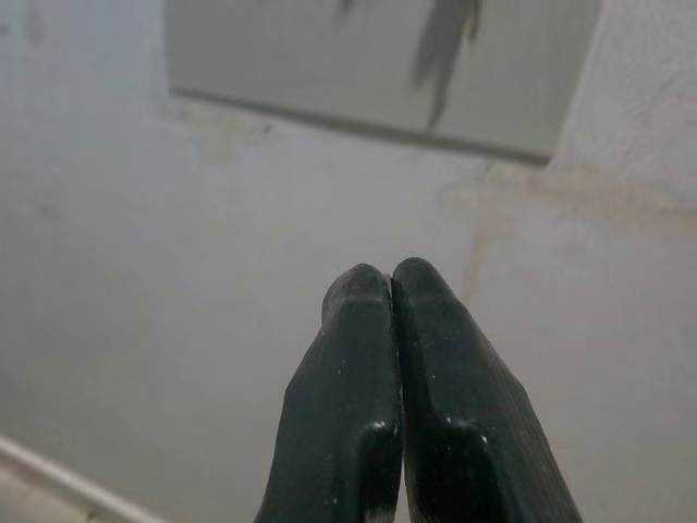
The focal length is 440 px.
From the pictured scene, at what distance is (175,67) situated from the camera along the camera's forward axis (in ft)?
1.245

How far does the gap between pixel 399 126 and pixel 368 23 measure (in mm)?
72

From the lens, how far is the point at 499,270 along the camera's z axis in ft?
1.140

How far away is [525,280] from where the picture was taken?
1.125ft

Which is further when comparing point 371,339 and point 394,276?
point 394,276

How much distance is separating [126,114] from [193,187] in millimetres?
92

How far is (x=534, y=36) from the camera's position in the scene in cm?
26.9

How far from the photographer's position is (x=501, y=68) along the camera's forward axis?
28.3 cm

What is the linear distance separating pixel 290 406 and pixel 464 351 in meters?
0.027

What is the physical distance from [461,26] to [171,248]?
356 millimetres

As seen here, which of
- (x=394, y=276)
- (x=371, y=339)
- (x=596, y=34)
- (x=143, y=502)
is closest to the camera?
(x=371, y=339)

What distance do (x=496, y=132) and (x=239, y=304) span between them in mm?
308

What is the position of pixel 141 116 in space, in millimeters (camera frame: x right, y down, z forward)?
(-194, -129, 418)

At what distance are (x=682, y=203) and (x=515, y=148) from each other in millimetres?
109

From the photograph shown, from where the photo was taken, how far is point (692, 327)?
0.313 meters

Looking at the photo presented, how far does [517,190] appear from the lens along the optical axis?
316 mm

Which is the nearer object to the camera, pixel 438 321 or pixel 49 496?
pixel 438 321

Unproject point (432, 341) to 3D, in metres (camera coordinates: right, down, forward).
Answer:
(0.013, 0.013, 0.067)

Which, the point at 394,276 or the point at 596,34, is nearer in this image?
the point at 394,276

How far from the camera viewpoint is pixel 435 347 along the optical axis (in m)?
0.066

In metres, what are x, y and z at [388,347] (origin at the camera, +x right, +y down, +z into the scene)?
(0.006, 0.014, 0.067)

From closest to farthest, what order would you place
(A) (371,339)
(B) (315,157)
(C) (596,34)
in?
(A) (371,339)
(C) (596,34)
(B) (315,157)

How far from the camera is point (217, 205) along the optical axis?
42.9 centimetres
